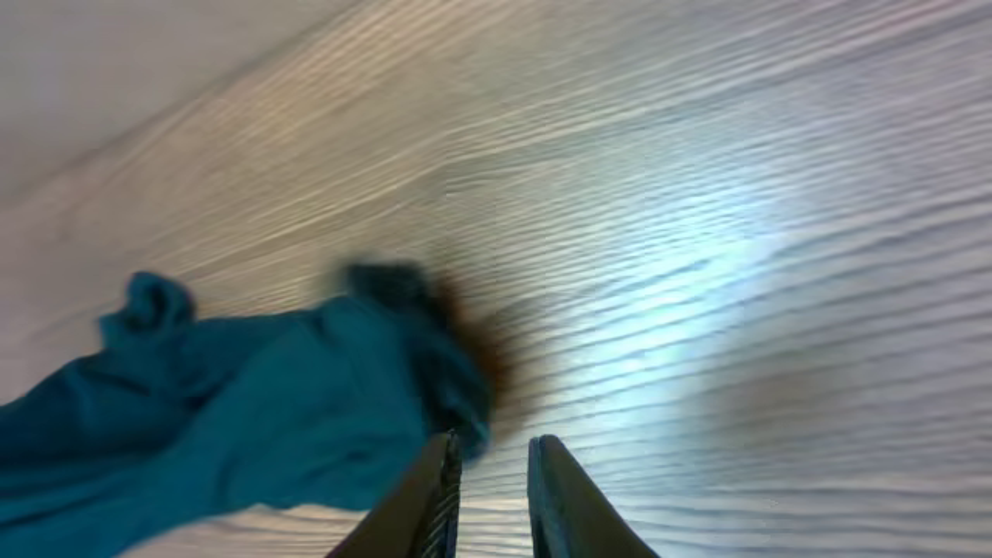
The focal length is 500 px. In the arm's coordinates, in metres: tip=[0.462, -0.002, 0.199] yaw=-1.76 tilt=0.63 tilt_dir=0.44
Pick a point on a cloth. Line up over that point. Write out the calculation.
Cloth: at (233, 419)
Going straight down, the gripper lands at: (636, 363)
Error right in the picture ≈ -0.279 m
Error up in the picture ≈ -0.050 m
Picture right, in the arm's axes = (cos(yaw), sin(yaw)) = (cos(-1.76), sin(-1.76)) = (-0.188, -0.982)
Picture up, in the arm's axes = (-sin(yaw), cos(yaw)) = (0.982, -0.188)
Move = error right × picture right + error up × picture up = -0.279 × (-0.188, -0.982) + (-0.050) × (0.982, -0.188) = (0.003, 0.283) m
New position = tip + move = (0.462, -0.002) + (0.003, 0.283) = (0.465, 0.281) m
Distance to move = √(0.003² + 0.283²) = 0.283 m
Already lined up (within 0.02 m)? 0.283 ≥ 0.02, so no
